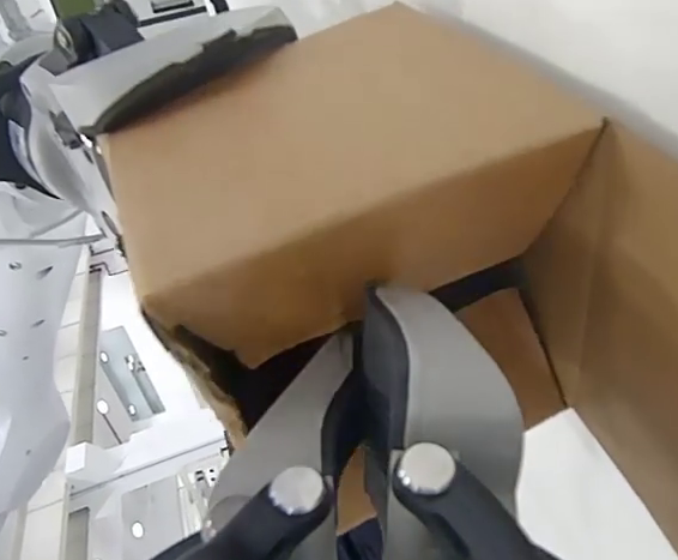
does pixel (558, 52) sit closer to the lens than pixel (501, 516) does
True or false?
false
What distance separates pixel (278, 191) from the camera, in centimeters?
about 10.7 centimeters
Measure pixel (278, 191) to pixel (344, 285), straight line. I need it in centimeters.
about 2.2 centimeters
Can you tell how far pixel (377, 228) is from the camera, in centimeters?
about 10.3 centimeters
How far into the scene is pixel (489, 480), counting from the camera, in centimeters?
about 8.8 centimeters
